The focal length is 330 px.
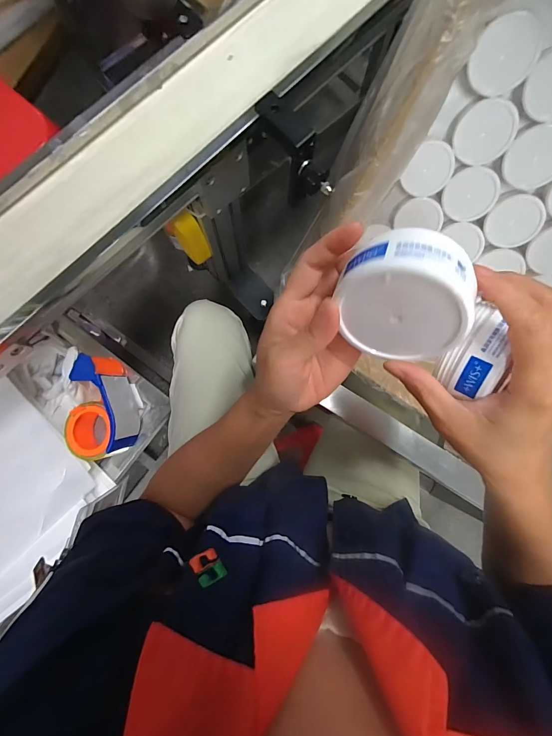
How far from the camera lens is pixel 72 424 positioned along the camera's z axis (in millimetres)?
494

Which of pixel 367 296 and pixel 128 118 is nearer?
pixel 367 296

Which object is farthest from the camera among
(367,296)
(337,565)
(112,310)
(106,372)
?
(112,310)

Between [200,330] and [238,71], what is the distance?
33.0 centimetres

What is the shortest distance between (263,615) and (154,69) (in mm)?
547

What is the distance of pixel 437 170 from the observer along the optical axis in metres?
0.489

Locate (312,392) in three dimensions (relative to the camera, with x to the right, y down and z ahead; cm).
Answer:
(2.8, 1.9, 25.5)

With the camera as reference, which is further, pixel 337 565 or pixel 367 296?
pixel 337 565

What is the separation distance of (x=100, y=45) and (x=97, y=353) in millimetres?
1111

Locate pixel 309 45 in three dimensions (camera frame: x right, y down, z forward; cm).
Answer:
(4.3, -40.8, 41.9)

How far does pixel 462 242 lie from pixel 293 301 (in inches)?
17.98

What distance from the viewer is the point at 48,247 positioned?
39.9 cm

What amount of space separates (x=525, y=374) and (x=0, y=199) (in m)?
0.514

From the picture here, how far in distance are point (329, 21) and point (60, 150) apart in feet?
1.203

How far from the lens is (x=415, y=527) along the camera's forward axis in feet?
1.005

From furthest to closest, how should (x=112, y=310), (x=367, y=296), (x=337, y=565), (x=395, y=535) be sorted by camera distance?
(x=112, y=310), (x=395, y=535), (x=337, y=565), (x=367, y=296)

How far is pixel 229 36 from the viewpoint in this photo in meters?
0.403

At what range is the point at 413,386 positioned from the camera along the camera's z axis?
0.702 feet

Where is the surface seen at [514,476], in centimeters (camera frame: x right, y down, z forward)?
(15.4, 7.0, 21.3)

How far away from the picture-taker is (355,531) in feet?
0.930

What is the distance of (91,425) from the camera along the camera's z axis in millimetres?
526

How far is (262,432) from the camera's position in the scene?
11.22 inches

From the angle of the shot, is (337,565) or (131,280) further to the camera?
(131,280)
